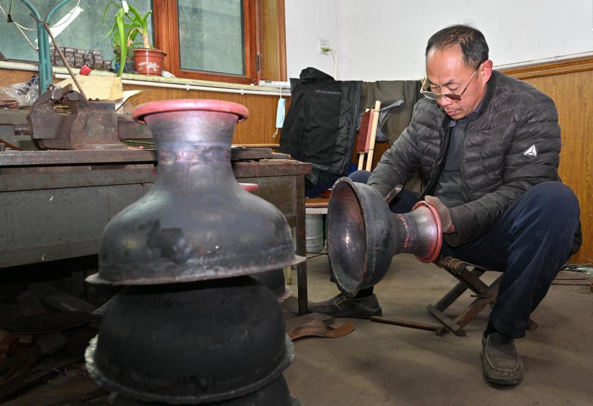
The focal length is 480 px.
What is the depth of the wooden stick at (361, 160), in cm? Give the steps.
Edge pixels: (362, 152), (360, 170)
Physical size across the view ≈ 16.4 cm
Size in the image = √((362 − 360)² + (170 − 152)²) = 18 px
Depth = focal length × physical size ÷ size in the image = 480 × 16.4 ÷ 18 = 437.3 cm
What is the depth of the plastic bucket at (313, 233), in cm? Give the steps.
Edge pixels: (314, 214), (315, 253)
Physical size across the view ≈ 35.1 cm
Size in the image = √((315 − 314)² + (253 − 214)²) = 39 px
Depth = focal length × physical size ÷ size in the image = 480 × 35.1 ÷ 39 = 432.0 cm
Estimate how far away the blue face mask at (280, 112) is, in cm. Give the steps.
Edge pixels: (281, 96), (278, 128)
Physical size across the view ≈ 31.1 cm
Size in the image = √((281 − 278)² + (128 − 96)²) = 32 px
Depth = focal length × physical size ÷ size in the image = 480 × 31.1 ÷ 32 = 466.5 cm
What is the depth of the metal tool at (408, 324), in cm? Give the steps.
Edge pixels: (370, 319), (446, 331)
Physical size across the view ≈ 40.3 cm
Size in the image = √((446 − 370)² + (331 − 319)²) = 77 px
Depth = focal length × physical size ÷ size in the image = 480 × 40.3 ÷ 77 = 251.2 cm
